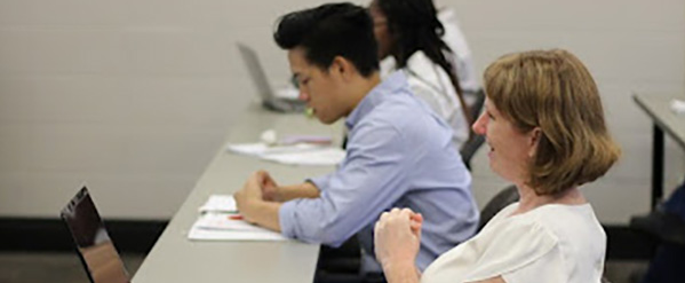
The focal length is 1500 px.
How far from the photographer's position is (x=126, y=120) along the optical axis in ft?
21.4

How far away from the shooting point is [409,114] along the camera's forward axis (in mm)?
3620

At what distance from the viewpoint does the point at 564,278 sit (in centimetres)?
235

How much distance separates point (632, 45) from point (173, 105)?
6.47 ft

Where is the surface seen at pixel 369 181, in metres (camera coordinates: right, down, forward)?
(0.06, 0.09, 3.53)

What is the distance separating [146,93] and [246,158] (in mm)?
1658

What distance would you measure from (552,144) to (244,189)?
4.90ft

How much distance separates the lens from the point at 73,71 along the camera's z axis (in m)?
6.46

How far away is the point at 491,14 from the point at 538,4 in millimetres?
200

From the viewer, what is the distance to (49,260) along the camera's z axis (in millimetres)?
6469

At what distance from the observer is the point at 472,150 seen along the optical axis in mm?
4875

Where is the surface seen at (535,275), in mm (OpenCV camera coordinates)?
(300, 208, 2332)

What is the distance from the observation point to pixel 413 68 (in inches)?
200

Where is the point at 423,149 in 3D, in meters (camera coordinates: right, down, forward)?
(0.19, 0.02, 3.58)

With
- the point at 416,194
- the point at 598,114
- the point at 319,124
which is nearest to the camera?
the point at 598,114

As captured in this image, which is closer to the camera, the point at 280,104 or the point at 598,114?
the point at 598,114

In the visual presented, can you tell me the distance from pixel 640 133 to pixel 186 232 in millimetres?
3190

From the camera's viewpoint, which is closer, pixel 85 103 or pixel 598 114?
pixel 598 114

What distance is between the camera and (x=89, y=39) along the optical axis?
6.41 metres

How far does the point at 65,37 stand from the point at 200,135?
712 mm

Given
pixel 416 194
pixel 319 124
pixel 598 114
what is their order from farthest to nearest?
1. pixel 319 124
2. pixel 416 194
3. pixel 598 114

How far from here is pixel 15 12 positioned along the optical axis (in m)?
6.39

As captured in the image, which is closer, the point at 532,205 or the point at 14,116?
the point at 532,205
